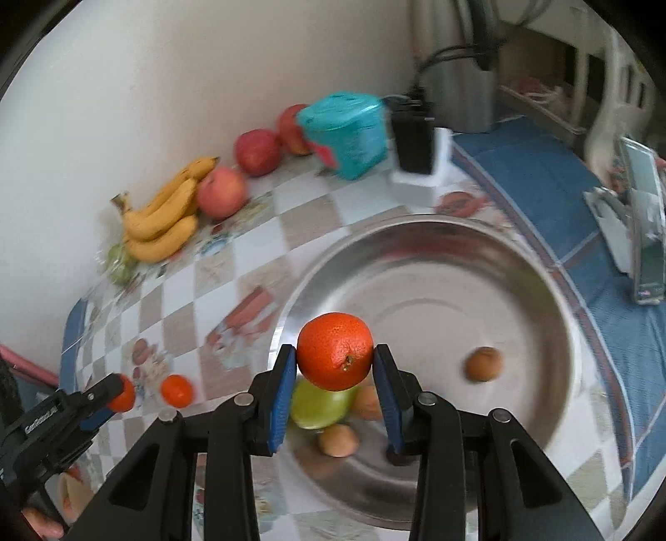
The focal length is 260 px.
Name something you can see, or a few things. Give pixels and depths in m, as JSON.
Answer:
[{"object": "loose orange", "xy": [177, 390], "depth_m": 0.202}, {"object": "green apple", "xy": [319, 402], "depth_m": 0.158}, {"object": "steel bowl", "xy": [520, 258], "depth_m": 0.154}]

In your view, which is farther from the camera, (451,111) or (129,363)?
(129,363)

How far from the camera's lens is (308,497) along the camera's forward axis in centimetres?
15.3

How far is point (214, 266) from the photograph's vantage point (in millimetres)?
294

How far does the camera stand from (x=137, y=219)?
1.025 ft

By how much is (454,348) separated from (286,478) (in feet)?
0.57

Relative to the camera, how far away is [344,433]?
0.16m

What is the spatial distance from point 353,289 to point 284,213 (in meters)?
0.14

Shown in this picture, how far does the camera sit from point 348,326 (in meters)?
0.12

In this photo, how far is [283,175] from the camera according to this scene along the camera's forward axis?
13.24 inches

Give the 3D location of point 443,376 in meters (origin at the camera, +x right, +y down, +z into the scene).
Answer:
(0.083, 0.067, 0.169)

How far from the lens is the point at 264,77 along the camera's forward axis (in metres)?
0.29

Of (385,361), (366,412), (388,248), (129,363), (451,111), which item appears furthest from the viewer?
(129,363)

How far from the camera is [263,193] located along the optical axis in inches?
13.00

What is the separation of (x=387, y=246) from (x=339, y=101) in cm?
17.4

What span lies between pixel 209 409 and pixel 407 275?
23.0cm

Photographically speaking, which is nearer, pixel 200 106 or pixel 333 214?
pixel 333 214

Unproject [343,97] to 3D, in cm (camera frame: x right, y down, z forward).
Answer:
(1.3, -21.2, 23.0)
